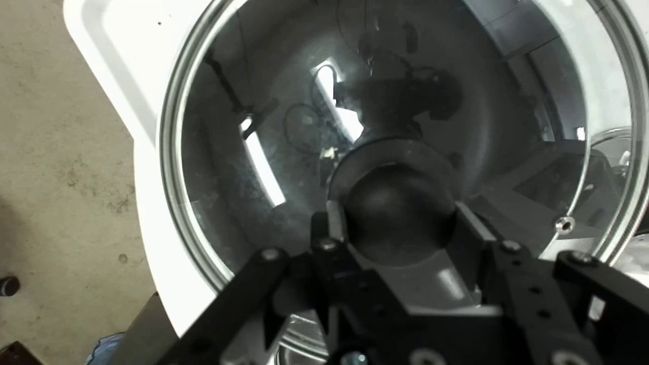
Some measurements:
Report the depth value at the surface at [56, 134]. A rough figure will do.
About 1.19 metres.
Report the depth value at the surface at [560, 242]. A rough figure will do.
About 0.23 metres.
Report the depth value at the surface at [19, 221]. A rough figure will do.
About 1.30 metres.
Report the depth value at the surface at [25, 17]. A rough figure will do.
About 1.08 metres.
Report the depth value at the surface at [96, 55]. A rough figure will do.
About 0.33 metres.
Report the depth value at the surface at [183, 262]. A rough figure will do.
About 0.42 metres.
